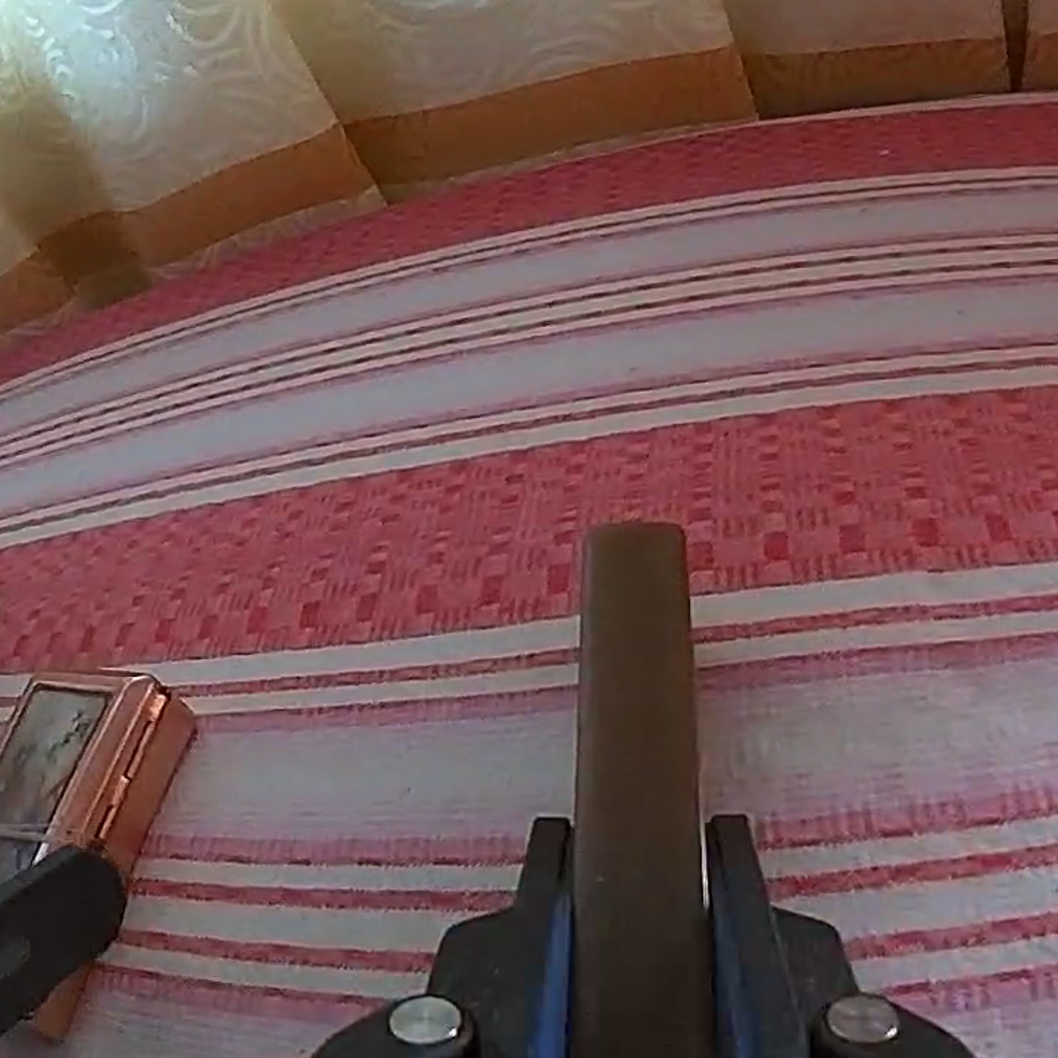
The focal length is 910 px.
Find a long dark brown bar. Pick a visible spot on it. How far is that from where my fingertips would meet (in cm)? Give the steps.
Where the fingertips would meet: at (637, 861), depth ≈ 12.9 cm
Long dark brown bar: at (639, 777), depth ≈ 11.1 cm
Forward = object depth − fingertip depth = 11.1 − 12.9 = -1.8 cm
Right of the fingertips ≈ 0.0 cm
Down from the fingertips ≈ -1.6 cm
Distance = √(forward² + right² + down²) = √((-1.8)² + 0.0² + (-1.6)²) = 2.4 cm
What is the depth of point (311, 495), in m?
0.212
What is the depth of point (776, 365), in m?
0.203
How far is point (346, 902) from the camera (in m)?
0.138
